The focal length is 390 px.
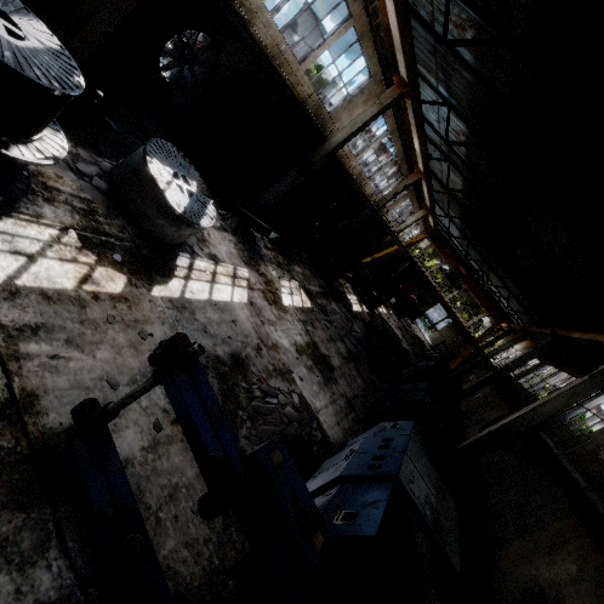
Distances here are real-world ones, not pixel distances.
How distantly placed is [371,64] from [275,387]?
15.9m

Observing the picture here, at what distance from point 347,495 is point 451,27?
14.6m

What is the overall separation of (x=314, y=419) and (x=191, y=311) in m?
3.86

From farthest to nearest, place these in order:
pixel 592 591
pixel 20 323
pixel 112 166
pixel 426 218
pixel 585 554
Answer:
pixel 426 218 > pixel 585 554 > pixel 592 591 > pixel 112 166 > pixel 20 323

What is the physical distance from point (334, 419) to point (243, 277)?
4403 millimetres

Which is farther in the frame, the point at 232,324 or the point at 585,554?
the point at 585,554

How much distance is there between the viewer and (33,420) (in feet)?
12.7

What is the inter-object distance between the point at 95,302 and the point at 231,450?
3296mm

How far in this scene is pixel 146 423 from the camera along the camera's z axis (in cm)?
500

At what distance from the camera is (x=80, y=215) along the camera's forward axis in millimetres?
6298

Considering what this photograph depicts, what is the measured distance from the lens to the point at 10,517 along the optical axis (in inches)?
130

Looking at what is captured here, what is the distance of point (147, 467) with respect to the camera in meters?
4.66

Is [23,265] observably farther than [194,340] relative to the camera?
No

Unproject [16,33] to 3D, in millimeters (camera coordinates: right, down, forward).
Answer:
(-3373, -3162, 4318)

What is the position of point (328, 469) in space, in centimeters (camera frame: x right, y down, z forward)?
(45, 297, 714)

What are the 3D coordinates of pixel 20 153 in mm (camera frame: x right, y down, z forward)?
(-3416, -1795, 4535)

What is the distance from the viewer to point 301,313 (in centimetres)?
1299

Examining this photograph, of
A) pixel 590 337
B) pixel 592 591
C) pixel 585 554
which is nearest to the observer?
pixel 592 591

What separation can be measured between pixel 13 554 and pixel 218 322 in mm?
5149

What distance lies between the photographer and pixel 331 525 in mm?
4782

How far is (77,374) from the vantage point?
15.0 feet

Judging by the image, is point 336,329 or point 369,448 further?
point 336,329

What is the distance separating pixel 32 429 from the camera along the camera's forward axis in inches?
150
